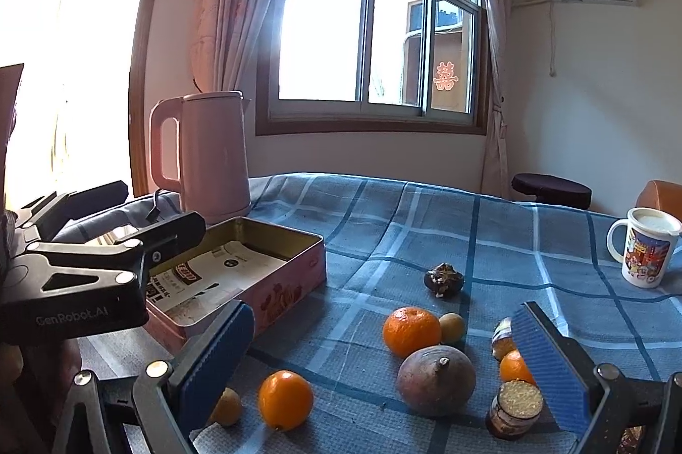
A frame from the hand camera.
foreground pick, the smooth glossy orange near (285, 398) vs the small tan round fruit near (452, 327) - the smooth glossy orange
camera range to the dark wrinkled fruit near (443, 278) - 319 mm
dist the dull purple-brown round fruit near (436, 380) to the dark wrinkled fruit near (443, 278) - 162 mm
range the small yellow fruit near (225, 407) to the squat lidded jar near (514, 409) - 179 mm
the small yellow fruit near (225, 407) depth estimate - 148 mm
